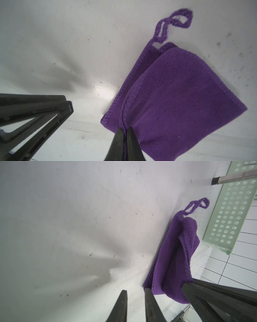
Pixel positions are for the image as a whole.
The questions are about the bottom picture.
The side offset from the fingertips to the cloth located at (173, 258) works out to 7.7 cm to the right.
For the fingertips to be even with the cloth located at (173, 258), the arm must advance 7.3 cm.
